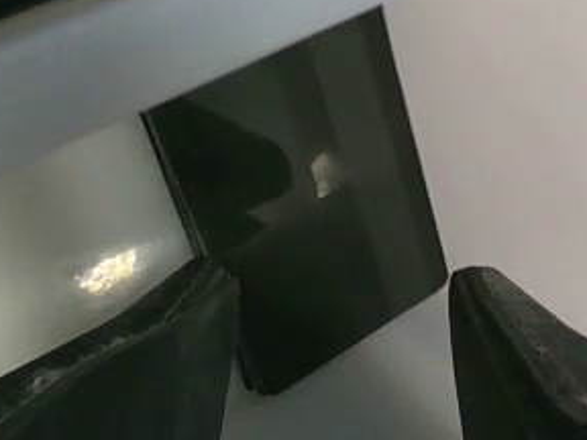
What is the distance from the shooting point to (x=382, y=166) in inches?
7.05

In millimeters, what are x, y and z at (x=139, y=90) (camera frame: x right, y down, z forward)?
(-14, -12, 74)

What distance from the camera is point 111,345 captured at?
0.327 ft

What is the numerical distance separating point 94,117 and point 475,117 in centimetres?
9.7

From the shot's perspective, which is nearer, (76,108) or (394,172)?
(76,108)

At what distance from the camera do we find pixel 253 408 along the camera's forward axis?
0.18 m

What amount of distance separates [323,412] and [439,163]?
6.1 cm

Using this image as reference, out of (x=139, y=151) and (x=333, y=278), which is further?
(x=333, y=278)

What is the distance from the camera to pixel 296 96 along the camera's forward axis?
0.16 metres

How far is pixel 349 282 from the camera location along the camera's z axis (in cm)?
18.7

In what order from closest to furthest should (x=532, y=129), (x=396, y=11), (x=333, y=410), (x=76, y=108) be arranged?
(x=76, y=108), (x=532, y=129), (x=396, y=11), (x=333, y=410)

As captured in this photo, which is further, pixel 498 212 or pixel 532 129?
pixel 498 212

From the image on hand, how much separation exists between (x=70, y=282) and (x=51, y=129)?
0.10 m

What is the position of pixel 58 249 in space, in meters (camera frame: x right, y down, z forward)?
(-0.045, 0.006, 0.158)

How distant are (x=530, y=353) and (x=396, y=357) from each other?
96mm

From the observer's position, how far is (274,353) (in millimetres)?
183

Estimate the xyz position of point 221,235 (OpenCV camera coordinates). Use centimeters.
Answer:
(-1.5, 0.3, 16.7)

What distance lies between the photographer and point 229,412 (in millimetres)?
182

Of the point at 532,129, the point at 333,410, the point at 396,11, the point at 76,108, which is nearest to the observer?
the point at 76,108

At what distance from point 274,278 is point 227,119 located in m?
0.04

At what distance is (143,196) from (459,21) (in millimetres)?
70

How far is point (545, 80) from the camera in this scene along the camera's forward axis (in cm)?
12.8

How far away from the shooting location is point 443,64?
0.505 ft
